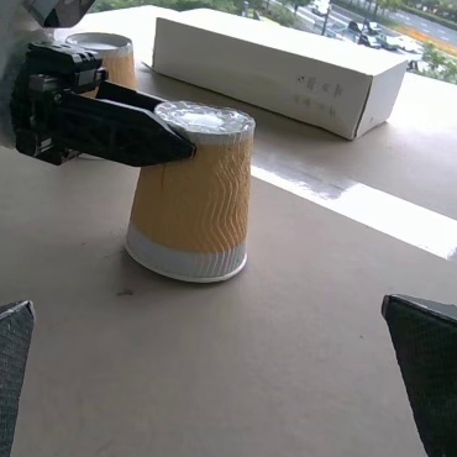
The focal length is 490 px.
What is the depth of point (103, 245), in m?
0.31
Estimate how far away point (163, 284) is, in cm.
27.9
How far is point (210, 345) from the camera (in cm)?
24.3
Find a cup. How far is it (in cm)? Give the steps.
Position in the image: (189, 211)
Endpoints: (181, 280), (209, 107)
Span in the image = sqrt((209 - 181)^2 + (280 - 107)^2) = 175 px
Actual span: about 10.0 cm
Depth = focal length * actual span / span in the image = 490 * 10.0 / 175 = 28.0 cm
